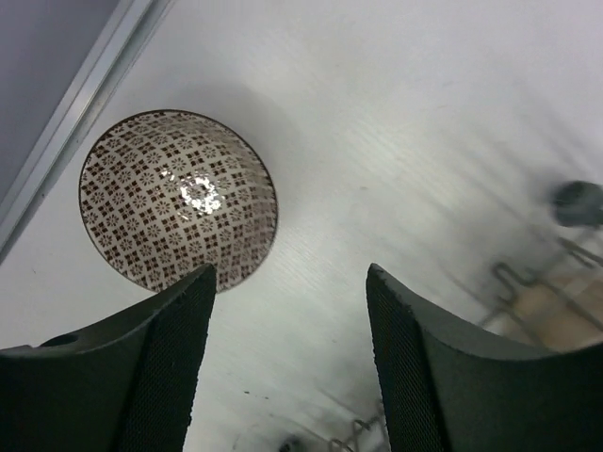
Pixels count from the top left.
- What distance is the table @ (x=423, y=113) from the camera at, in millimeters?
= 255
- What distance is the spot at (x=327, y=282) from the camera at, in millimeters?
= 298
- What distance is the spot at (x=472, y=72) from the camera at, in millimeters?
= 246
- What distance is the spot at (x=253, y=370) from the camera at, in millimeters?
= 327
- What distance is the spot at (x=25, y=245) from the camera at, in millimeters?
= 281
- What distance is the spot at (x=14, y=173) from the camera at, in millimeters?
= 263
